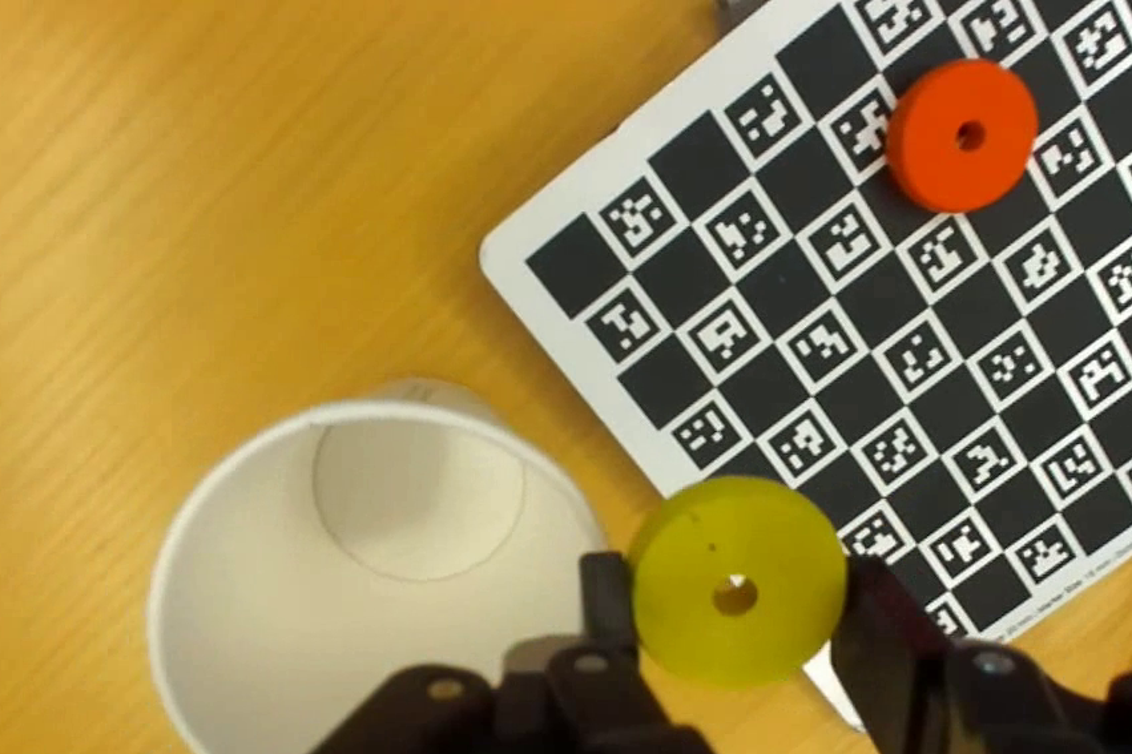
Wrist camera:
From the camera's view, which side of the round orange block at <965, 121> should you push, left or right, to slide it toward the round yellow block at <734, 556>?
right
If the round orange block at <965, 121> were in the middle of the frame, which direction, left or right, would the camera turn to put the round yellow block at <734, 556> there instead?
left
